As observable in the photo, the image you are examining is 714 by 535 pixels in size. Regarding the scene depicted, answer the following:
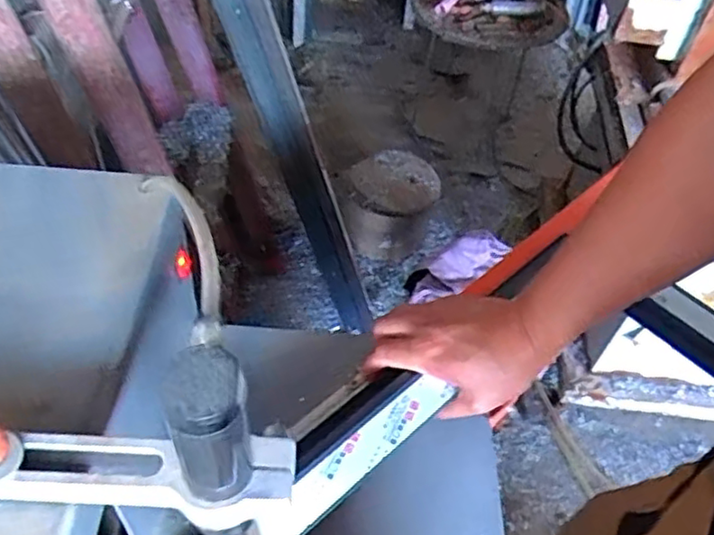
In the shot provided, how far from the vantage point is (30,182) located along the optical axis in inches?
19.66

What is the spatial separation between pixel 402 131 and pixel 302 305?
2.673 ft

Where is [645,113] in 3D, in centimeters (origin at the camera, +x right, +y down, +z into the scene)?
(57.4, -30.5, 131.3)

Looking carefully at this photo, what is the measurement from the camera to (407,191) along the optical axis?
1702 mm

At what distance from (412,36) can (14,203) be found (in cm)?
232.5

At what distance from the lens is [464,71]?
2.355 meters

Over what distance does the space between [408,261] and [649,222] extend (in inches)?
52.52

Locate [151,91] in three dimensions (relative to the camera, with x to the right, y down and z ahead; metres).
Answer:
(-0.392, -0.337, 1.262)

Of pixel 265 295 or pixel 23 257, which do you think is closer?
pixel 23 257

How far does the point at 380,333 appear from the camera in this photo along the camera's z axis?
2.003ft

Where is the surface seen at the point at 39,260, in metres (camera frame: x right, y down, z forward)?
(-0.219, -0.005, 0.455)

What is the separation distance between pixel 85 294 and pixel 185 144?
0.875 metres

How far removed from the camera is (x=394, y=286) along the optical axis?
1.699 m

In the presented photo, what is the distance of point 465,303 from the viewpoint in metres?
0.606

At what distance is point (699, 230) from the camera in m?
0.443

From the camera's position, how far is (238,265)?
1.636 metres

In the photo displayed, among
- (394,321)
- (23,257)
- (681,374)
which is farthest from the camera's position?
(681,374)

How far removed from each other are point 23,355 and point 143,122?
1.651ft

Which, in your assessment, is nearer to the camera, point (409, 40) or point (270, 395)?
point (270, 395)

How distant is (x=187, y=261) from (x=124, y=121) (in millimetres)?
358

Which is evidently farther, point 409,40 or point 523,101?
point 409,40

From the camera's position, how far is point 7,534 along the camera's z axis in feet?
1.132

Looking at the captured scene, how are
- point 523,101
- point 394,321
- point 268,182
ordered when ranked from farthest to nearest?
point 523,101 → point 268,182 → point 394,321
